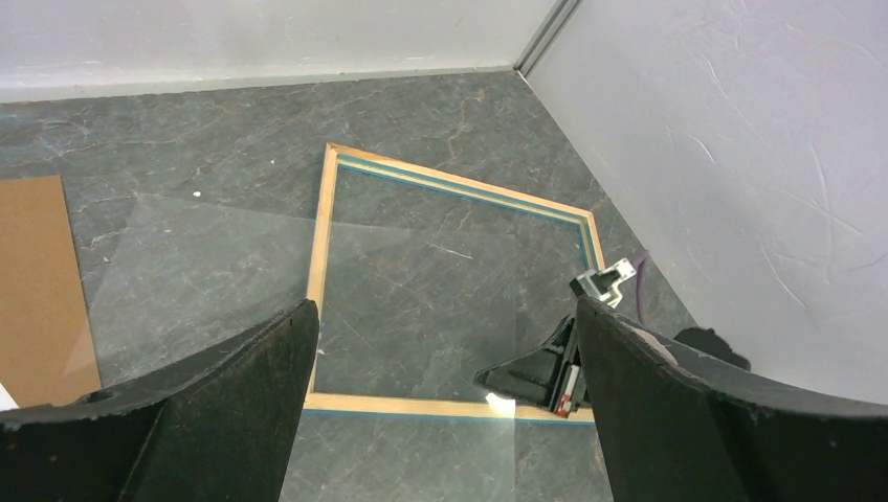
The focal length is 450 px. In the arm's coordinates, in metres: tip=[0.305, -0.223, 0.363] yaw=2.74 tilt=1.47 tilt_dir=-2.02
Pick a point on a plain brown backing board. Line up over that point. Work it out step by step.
Plain brown backing board: pixel (47, 352)
Spot straight below the gripper: (297, 463)
Gap right in the image: about -0.217 m
Gap up in the image: about 0.073 m
Image right, in the arm's axes = (cos(yaw), sin(yaw)) = (cos(2.74), sin(2.74)) = (-0.920, 0.391)
Image up, in the arm's axes = (-sin(yaw), cos(yaw)) = (-0.391, -0.920)
Move = gap right * image right + gap up * image up = -0.217 * (-0.920, 0.391) + 0.073 * (-0.391, -0.920) = (0.171, -0.152) m
Goal = tip + move = (0.305, -0.223) + (0.171, -0.152) = (0.476, -0.375) m
Distance to move = sqrt(0.171^2 + (-0.152)^2) = 0.229 m
Already lined up (within 0.02 m)? 0.229 >= 0.02, so no
